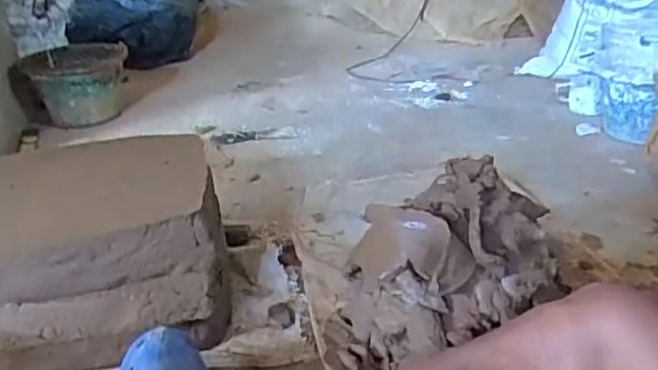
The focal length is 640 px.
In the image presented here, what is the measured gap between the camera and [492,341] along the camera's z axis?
22.26 inches

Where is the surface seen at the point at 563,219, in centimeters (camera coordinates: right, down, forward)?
(38.5, 5.7, 103.2)

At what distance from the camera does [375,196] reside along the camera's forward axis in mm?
1178

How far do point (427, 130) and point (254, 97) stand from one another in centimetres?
50.0

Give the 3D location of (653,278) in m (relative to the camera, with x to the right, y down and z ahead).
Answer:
(0.467, 0.135, 0.903)

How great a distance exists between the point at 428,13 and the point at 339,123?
86.2 centimetres

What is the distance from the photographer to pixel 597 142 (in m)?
1.315

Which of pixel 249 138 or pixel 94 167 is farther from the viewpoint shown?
pixel 249 138

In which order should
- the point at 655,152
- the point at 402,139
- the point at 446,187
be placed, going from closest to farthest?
the point at 446,187
the point at 655,152
the point at 402,139

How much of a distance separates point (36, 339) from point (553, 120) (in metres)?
1.141

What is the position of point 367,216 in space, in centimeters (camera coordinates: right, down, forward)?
(4.9, 3.9, 79.5)

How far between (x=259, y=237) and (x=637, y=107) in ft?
2.610

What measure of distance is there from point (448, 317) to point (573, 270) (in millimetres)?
302

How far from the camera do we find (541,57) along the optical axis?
1.649m

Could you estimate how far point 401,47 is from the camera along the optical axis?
1990 mm

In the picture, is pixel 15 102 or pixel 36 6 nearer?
pixel 15 102

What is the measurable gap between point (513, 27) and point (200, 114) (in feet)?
3.569

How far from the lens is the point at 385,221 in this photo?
29.65 inches

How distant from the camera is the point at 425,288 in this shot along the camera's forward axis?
0.714m

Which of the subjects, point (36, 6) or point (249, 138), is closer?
point (249, 138)

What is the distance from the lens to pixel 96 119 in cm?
151.4

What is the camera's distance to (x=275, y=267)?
3.059ft

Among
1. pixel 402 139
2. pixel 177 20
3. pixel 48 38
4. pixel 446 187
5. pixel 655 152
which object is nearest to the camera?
pixel 446 187
